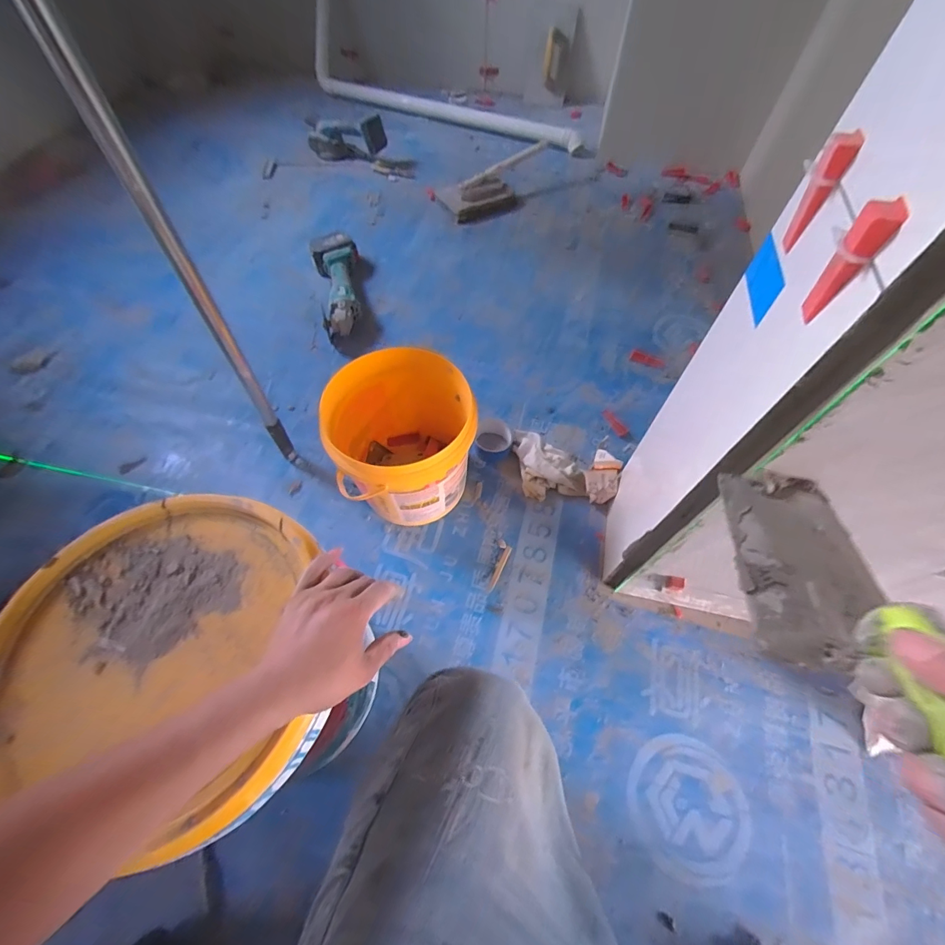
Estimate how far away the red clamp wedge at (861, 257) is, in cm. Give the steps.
Endpoints: (902, 196), (802, 320)
True span ≈ 10.4 cm
Span in pixels = √((902 - 802)² + (320 - 196)²) = 159 px
Focal length ≈ 420 px
Depth = focal length × true span / span in pixels = 420 × 10.4 / 159 = 27.5 cm
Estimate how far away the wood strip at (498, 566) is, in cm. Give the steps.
Endpoints: (508, 545), (489, 593)
True span ≈ 9.3 cm
Span in pixels = √((508 - 489)² + (593 - 545)²) = 52 px
Depth = focal length × true span / span in pixels = 420 × 9.3 / 52 = 75.1 cm
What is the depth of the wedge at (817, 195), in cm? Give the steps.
Endpoints: (858, 130), (783, 251)
True span ≈ 11.1 cm
Span in pixels = √((858 - 783)² + (251 - 130)²) = 142 px
Depth = focal length × true span / span in pixels = 420 × 11.1 / 142 = 32.8 cm
